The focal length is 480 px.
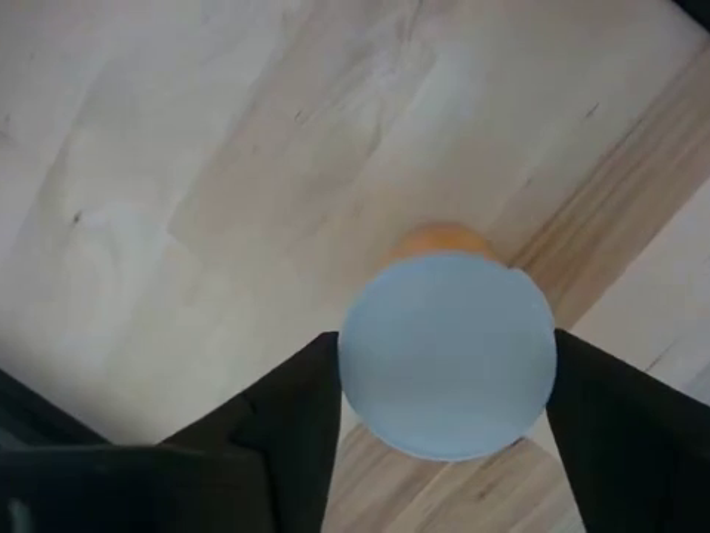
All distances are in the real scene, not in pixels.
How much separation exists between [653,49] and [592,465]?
4.77 inches

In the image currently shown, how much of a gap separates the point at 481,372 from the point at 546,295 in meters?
0.071

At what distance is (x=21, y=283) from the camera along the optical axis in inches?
7.36

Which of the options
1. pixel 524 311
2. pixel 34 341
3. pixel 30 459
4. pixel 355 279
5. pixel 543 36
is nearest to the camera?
pixel 30 459

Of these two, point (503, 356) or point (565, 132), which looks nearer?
point (503, 356)

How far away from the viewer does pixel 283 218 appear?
6.45 inches

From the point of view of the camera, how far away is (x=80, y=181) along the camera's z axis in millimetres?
173

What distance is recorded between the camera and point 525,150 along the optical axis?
0.145 metres

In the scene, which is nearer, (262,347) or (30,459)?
(30,459)

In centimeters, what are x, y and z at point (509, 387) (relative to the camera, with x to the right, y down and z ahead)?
(3.1, 2.4, 9.5)

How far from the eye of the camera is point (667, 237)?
0.144 meters

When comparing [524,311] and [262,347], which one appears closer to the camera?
[524,311]

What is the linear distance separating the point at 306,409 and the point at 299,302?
0.306 feet

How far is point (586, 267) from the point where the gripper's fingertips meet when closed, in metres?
0.073

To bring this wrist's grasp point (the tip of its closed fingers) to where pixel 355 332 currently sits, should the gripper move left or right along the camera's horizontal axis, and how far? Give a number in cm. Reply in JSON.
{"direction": "left", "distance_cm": 1.9}

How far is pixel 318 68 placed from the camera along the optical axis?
15.1 cm

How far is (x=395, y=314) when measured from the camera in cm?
9.7

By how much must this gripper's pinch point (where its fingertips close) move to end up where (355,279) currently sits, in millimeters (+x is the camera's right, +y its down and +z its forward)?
(-19, -16, 56)

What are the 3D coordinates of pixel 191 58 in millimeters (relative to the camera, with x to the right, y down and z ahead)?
(-52, -66, 157)

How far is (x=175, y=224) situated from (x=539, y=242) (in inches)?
4.85

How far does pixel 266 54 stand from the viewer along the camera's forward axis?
0.501 feet

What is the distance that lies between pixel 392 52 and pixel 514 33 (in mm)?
36

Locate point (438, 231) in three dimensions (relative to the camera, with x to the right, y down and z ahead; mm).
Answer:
(27, -11, 151)

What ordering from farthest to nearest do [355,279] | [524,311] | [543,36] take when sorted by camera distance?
[355,279], [543,36], [524,311]

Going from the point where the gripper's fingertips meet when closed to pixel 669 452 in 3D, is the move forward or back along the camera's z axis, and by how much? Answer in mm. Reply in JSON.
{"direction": "back", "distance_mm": 50}

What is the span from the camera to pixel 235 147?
161 millimetres

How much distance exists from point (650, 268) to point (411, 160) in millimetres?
84
